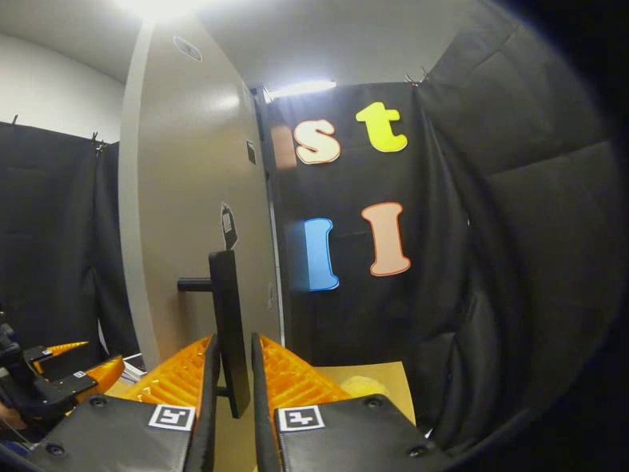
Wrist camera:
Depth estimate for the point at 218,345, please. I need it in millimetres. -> 126 millimetres
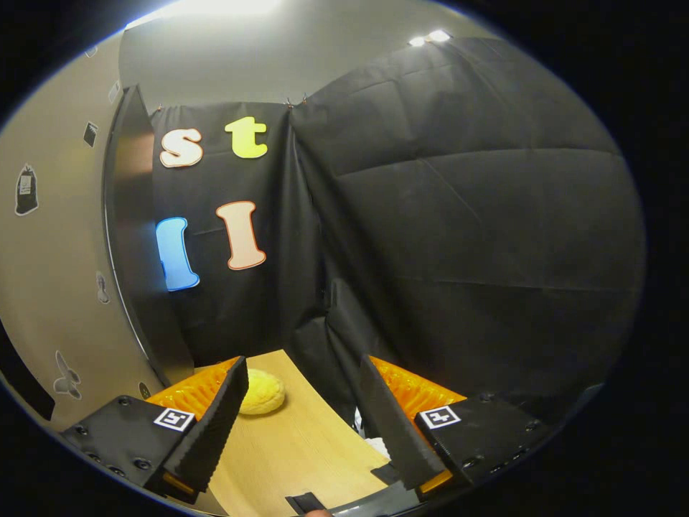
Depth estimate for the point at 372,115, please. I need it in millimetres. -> 634 millimetres
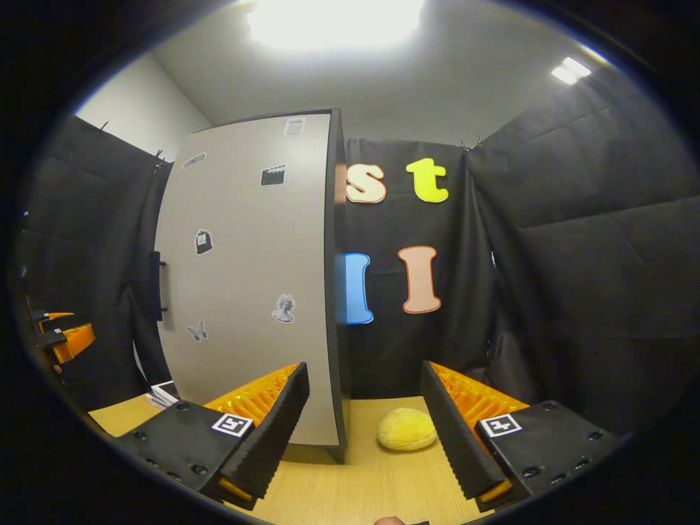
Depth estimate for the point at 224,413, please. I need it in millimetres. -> 68 millimetres
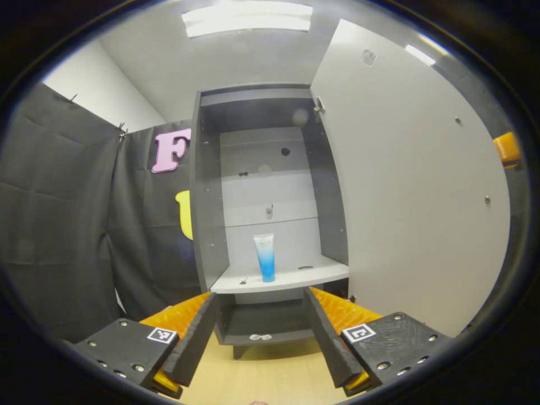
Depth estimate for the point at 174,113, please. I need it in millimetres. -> 2330 millimetres
